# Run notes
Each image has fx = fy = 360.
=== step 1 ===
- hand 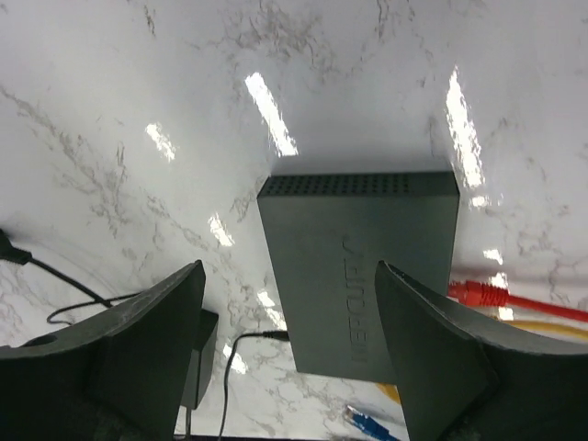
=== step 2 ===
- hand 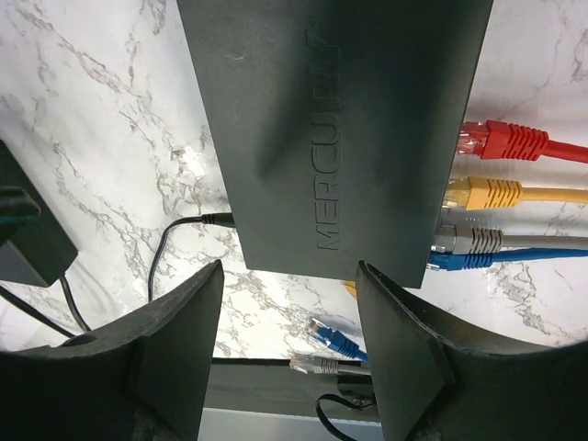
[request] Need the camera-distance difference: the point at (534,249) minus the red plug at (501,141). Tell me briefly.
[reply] Around 0.045 m, I think.
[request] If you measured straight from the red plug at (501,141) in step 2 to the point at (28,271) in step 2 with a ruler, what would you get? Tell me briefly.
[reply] About 0.301 m apart.
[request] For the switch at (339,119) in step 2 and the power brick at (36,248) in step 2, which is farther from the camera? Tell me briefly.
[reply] The power brick, I'd say.
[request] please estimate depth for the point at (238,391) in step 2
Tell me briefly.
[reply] Depth: 0.415 m.
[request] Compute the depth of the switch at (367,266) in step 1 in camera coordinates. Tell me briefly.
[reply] Roughly 0.199 m.
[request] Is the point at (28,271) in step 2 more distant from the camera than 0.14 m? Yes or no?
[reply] yes
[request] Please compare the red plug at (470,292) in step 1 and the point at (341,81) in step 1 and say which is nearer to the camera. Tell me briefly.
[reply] It's the point at (341,81) in step 1.
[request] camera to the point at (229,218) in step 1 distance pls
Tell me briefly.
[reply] It's about 0.236 m away.
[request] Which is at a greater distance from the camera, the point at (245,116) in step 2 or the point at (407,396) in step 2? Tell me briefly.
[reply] It would be the point at (245,116) in step 2.
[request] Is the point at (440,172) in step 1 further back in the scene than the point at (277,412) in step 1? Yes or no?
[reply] no
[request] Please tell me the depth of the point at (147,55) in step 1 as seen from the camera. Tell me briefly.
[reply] Somewhere near 0.185 m.
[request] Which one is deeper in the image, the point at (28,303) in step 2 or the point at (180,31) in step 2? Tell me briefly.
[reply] The point at (28,303) in step 2, it's more distant.
